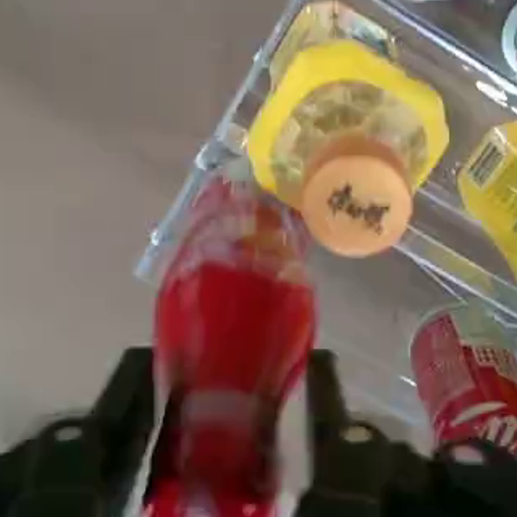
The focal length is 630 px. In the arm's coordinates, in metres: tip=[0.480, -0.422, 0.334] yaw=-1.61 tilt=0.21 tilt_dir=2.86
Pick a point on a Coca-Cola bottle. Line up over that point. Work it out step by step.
Coca-Cola bottle: pixel (231, 338)
Where the gripper would land: (231, 380)
Offset right in the picture ≈ 0.001 m
Offset up in the picture ≈ 0.017 m
Picture right, in the arm's axes = (cos(yaw), sin(yaw)) = (cos(-1.61), sin(-1.61)) = (-0.039, -0.999)
Picture up, in the arm's axes = (-sin(yaw), cos(yaw)) = (0.999, -0.039)
Move = offset right · picture right + offset up · picture up = 0.001 · (-0.039, -0.999) + 0.017 · (0.999, -0.039) = (0.017, -0.002) m
Goal = tip + move = (0.480, -0.422) + (0.017, -0.002) = (0.497, -0.424) m
Distance to move = √(0.017² + (-0.002)²) = 0.017 m
Lined up already (within 0.02 m)? 0.017 < 0.02, so yes
